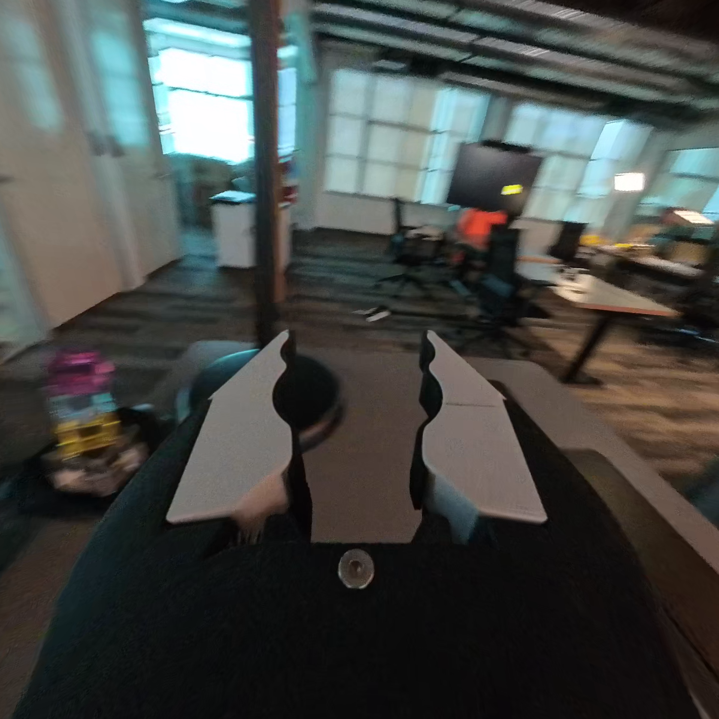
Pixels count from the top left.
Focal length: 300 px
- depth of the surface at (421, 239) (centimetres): 323
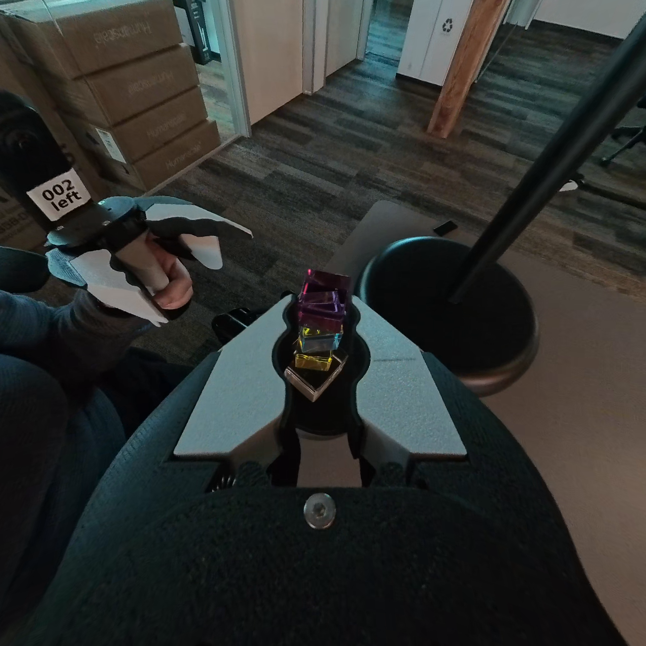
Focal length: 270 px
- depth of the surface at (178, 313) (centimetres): 30
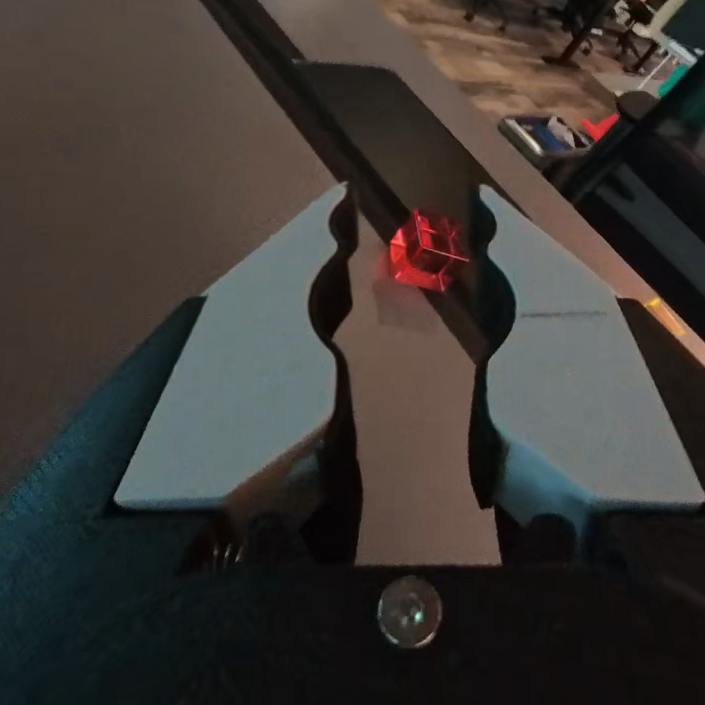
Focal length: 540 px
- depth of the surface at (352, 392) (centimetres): 20
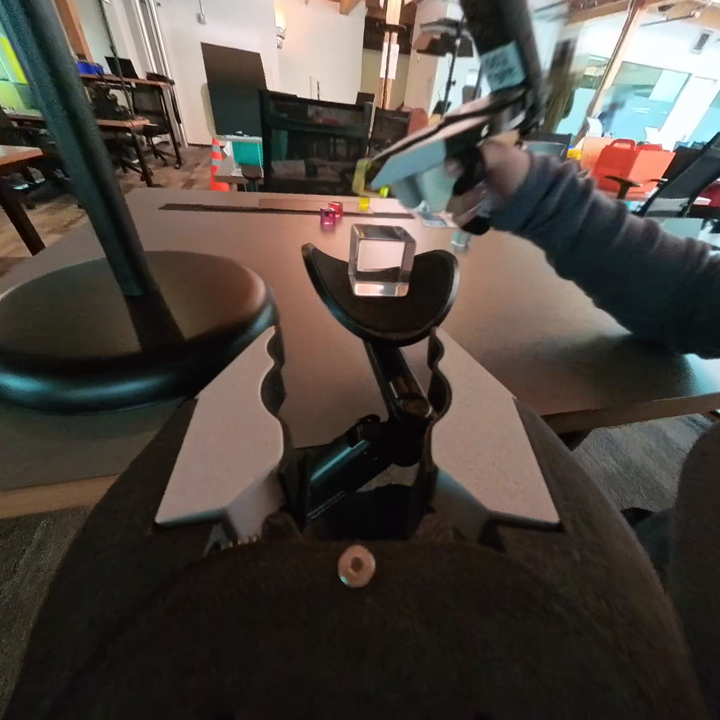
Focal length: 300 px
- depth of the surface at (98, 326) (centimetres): 24
